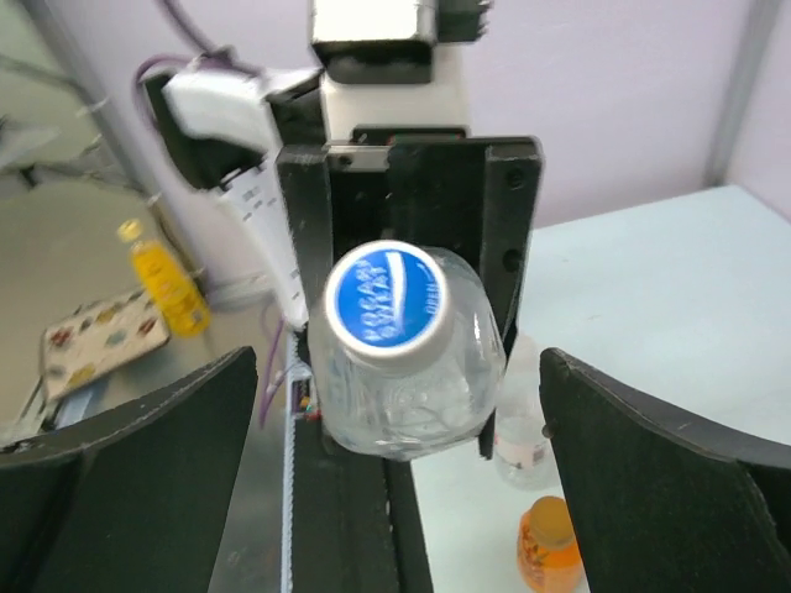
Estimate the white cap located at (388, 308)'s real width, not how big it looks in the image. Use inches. ~1.2 in.
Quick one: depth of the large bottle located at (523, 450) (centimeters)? ~49.0 cm.
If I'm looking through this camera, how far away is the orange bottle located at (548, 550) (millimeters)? ~420 mm.
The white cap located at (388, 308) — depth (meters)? ~0.118 m.
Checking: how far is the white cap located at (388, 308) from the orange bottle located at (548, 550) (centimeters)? ~39.4 cm.
